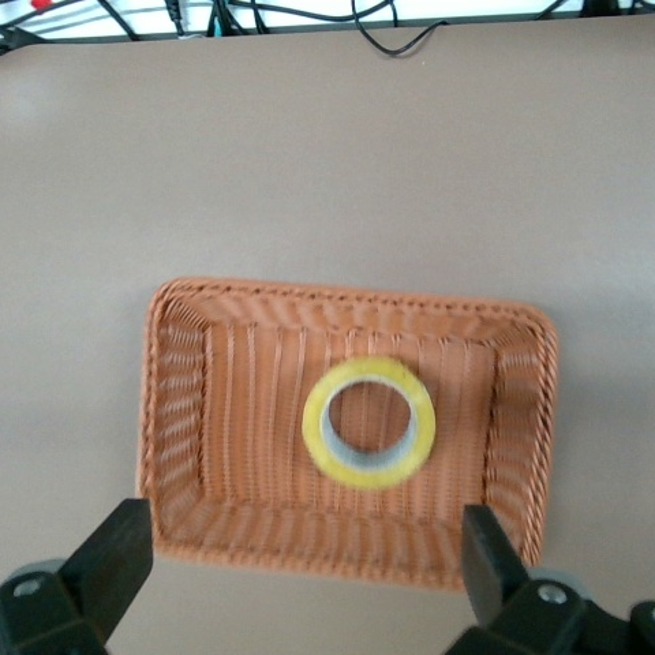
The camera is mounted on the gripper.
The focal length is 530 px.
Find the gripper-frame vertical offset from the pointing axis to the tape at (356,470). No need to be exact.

The up/down move of the end effector in its own frame that lines it up with the tape at (356,470) is 81 millimeters down.

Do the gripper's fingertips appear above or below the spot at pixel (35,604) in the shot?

In the shot, the gripper's fingertips are above the spot at pixel (35,604).

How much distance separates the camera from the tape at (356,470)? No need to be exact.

Around 456 millimeters.

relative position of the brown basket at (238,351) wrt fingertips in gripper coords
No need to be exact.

It's 89 millimeters left, 15 millimeters up and 342 millimeters forward.

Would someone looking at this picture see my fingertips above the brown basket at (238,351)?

No.

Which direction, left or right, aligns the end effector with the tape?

Confirmed: right.

